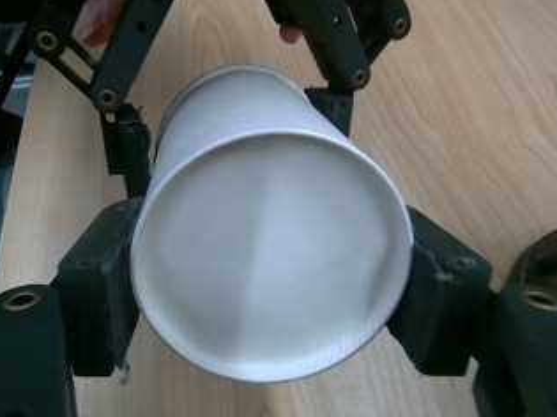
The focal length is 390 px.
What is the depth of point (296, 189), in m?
0.073
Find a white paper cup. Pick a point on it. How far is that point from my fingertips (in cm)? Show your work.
Where the fingertips would meet: pixel (253, 227), depth: about 11.2 cm
White paper cup: pixel (273, 248), depth: about 7.6 cm
Forward = object depth - fingertip depth = 7.6 - 11.2 = -3.6 cm
Right of the fingertips: about 0.1 cm
Down from the fingertips: about 0.2 cm
Distance = sqrt(forward^2 + right^2 + down^2) = sqrt((-3.6)^2 + 0.1^2 + 0.2^2) = 3.6 cm
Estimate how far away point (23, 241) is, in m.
0.206
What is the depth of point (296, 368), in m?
0.081
